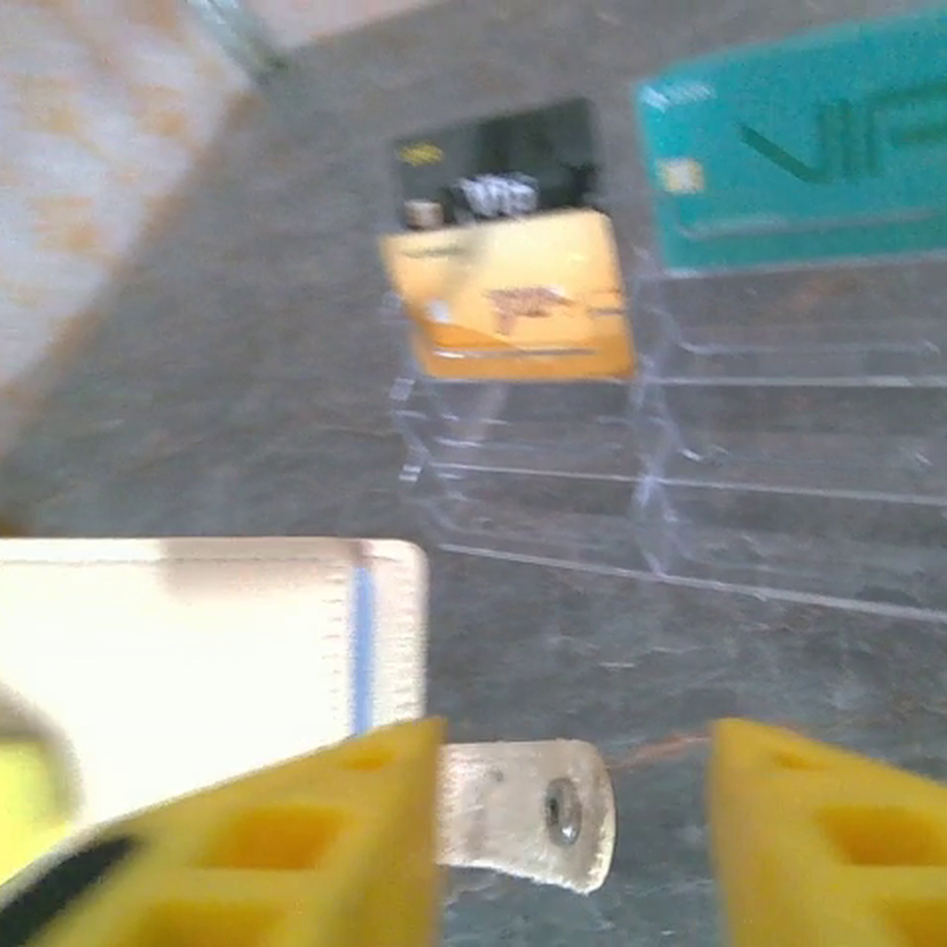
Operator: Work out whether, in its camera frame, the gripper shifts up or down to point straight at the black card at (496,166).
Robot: Needs to go up.
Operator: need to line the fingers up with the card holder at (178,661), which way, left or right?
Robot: Going by the photo, left.
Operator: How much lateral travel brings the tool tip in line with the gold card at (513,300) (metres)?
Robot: Something like 0.022 m to the left.
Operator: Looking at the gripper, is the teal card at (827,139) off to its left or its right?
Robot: Pretty sure it's right.
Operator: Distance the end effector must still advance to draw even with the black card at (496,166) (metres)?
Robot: About 0.206 m, forward only.
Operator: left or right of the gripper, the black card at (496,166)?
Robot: Going by the photo, left.
